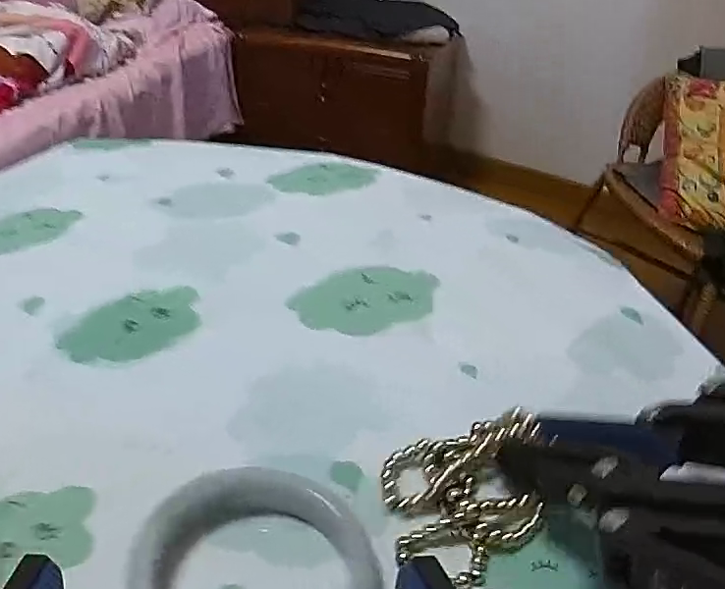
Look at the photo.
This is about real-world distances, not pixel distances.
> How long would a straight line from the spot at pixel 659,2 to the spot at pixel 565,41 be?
33.2 centimeters
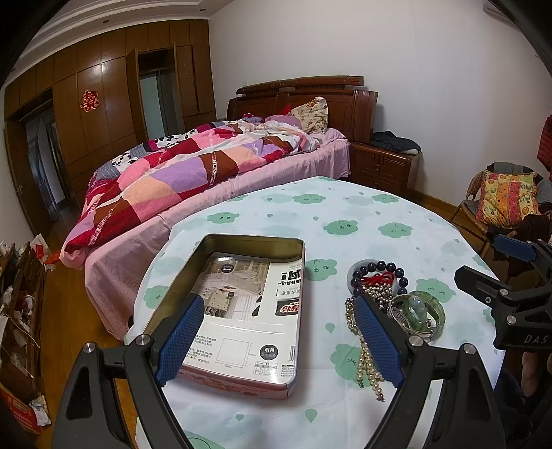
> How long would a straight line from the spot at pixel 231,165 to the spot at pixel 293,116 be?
103.0 centimeters
